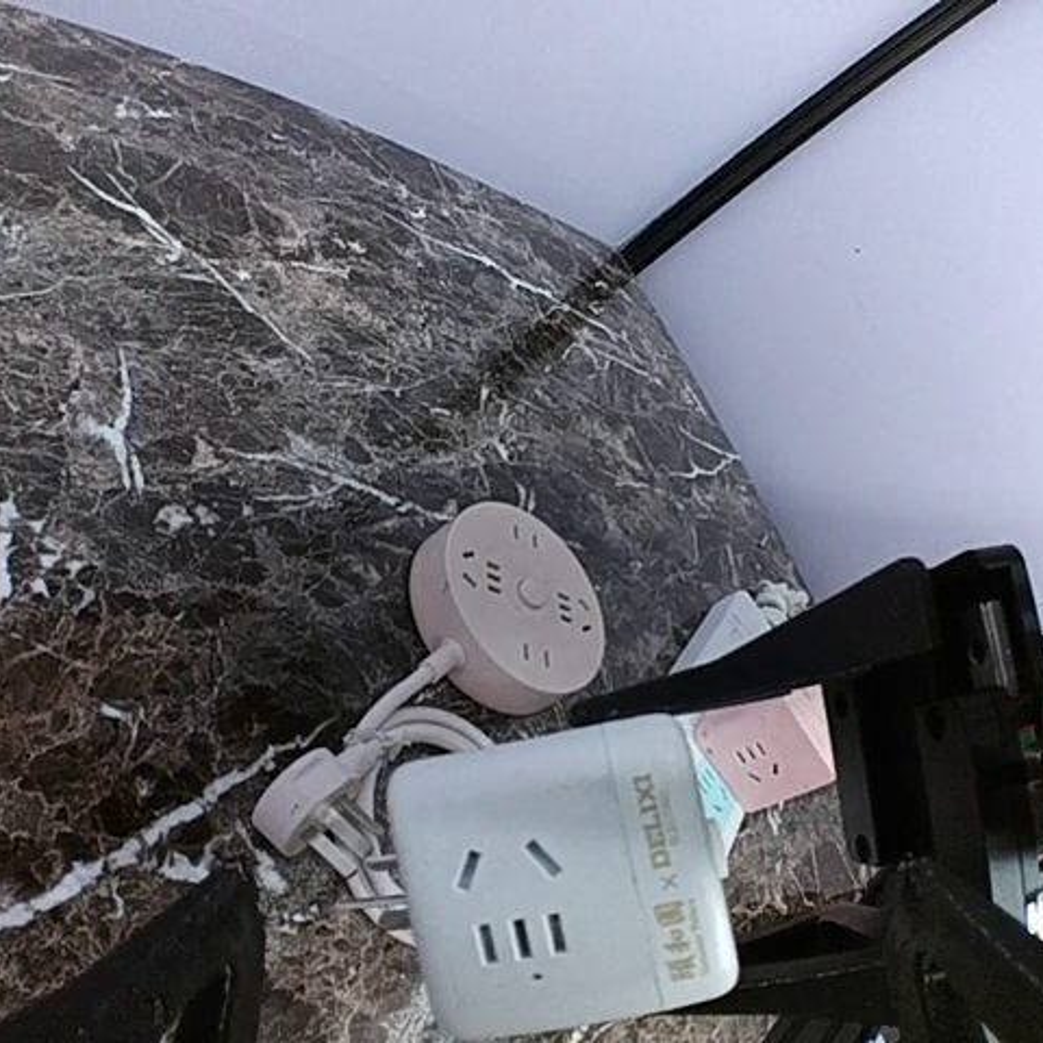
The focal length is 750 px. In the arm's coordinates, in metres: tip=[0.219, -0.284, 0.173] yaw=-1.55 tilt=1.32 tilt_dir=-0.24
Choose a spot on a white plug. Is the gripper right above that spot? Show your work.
White plug: at (563, 859)
Spot straight below the gripper: (188, 983)
Gap right in the picture ≈ 0.015 m
Gap up in the picture ≈ 0.018 m
Picture right, in the arm's axes = (cos(yaw), sin(yaw)) = (cos(-1.55), sin(-1.55)) = (0.021, -1.000)
Picture up, in the arm's axes = (-sin(yaw), cos(yaw)) = (1.000, 0.021)
Move = gap right × picture right + gap up × picture up = 0.015 × (0.021, -1.000) + 0.018 × (1.000, 0.021) = (0.018, -0.015) m
Goal = tip + move = (0.219, -0.284) + (0.018, -0.015) = (0.237, -0.299) m
Length of the move = √(0.018² + (-0.015)²) = 0.023 m
Lined up (within 0.02 m)? 0.023 ≥ 0.02, so no
